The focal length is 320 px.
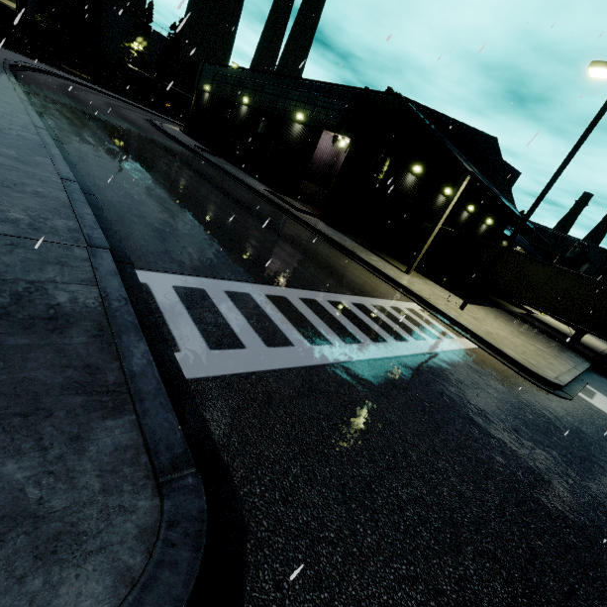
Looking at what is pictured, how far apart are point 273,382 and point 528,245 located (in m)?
58.4

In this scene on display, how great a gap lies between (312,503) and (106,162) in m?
13.2

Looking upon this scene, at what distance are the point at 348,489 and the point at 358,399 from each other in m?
1.77

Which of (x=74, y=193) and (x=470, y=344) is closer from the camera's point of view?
(x=74, y=193)

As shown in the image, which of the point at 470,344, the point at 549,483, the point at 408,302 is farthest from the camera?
the point at 408,302

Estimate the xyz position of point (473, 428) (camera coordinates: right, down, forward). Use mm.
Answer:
(3186, 2341, 5948)

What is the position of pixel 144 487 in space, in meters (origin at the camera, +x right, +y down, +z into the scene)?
(-1.21, 1.40, 2.37)

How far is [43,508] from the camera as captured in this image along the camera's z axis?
2.01m

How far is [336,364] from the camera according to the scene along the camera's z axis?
5.82 metres

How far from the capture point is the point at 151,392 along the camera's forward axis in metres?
3.14

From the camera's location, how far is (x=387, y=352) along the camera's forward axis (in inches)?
290

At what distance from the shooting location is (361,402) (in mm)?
5108

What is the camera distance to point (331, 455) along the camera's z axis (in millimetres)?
3829

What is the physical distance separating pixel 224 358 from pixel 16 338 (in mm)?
2298

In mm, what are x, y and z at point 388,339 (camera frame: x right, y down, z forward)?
(2174, 919, 8115)

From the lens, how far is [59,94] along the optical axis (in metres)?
23.2

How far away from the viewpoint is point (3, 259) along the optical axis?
156 inches

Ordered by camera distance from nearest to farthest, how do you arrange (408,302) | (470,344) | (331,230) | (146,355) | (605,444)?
(146,355), (605,444), (470,344), (408,302), (331,230)

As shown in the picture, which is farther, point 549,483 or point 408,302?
point 408,302

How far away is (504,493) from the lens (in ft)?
15.2

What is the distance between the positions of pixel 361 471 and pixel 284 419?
3.67ft

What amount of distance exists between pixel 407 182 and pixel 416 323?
14839 millimetres

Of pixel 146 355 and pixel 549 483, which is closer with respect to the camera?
pixel 146 355
